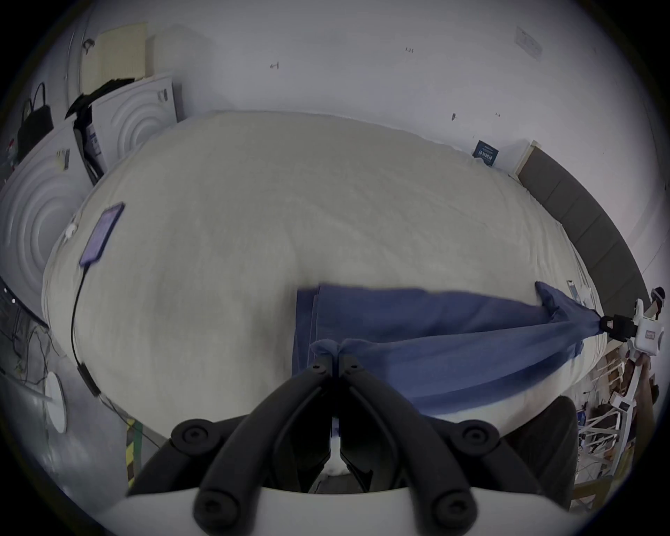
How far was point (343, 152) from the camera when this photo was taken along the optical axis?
1.414ft

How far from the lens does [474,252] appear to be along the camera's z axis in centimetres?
31.4

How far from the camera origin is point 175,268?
197mm

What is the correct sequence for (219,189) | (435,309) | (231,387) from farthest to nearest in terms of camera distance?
(219,189) → (435,309) → (231,387)

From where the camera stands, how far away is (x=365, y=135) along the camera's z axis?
56.1 cm

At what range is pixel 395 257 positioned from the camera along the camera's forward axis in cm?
26.6

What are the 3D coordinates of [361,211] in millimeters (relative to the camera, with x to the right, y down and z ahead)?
(42, -92, 308)

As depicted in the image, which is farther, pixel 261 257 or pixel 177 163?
pixel 177 163

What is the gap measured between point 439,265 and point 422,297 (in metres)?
0.086

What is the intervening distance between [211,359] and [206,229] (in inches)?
6.85

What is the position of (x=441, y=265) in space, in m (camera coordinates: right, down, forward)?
(0.163, -0.005, 0.275)

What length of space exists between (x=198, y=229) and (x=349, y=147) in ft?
1.382

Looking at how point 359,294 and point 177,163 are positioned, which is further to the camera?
point 177,163

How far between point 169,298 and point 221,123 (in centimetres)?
68.9

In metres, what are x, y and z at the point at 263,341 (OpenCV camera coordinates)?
(-0.070, 0.071, 0.179)

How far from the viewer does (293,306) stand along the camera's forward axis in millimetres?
203

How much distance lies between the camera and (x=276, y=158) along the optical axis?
0.365 m

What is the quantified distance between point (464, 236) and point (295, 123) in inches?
24.32

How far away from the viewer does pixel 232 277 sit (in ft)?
0.678

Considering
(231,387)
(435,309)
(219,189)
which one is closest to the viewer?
(231,387)

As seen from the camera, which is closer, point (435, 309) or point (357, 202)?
point (435, 309)

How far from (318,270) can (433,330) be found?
5.91 inches

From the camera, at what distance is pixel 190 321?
172mm
